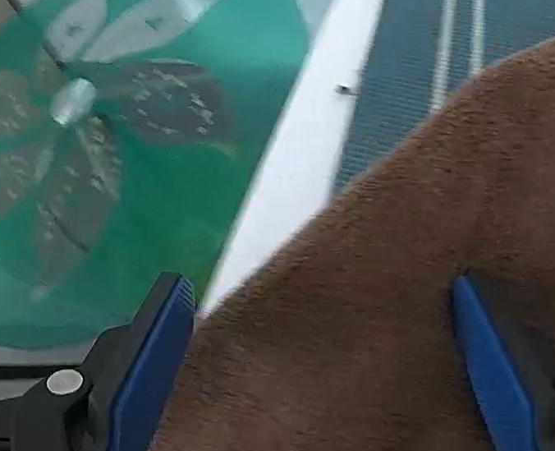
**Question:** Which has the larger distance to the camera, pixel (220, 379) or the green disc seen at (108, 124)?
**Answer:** green disc seen at (108, 124)

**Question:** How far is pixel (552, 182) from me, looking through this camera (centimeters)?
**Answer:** 12.3

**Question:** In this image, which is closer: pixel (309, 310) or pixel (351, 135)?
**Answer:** pixel (309, 310)

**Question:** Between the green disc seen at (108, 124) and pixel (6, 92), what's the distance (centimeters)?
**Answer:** 15.9

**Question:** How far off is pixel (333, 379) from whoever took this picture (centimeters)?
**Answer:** 11.7

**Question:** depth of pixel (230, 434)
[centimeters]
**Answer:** 11.7

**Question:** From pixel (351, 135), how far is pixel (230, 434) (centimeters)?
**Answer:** 10.0

